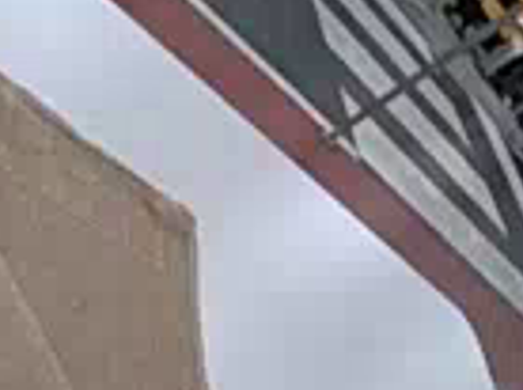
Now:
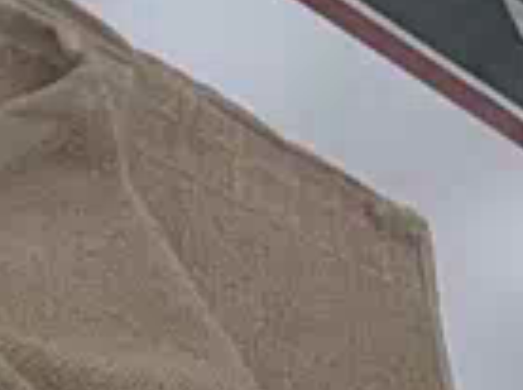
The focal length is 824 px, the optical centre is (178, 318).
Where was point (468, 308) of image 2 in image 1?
[228, 290]
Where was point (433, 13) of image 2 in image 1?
[251, 7]
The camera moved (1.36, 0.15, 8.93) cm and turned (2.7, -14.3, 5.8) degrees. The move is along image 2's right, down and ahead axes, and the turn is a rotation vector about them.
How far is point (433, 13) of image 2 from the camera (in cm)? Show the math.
In image 1: (251, 7)
Lens distortion: small
With the camera's turn undone = (251, 7) rotated by (-2.7, 14.3, -5.8) degrees = (432, 20)
Disparity in y = 20 − 13 = 7 px, too small to triangulate
Depth by eye ≈ 359.6 cm
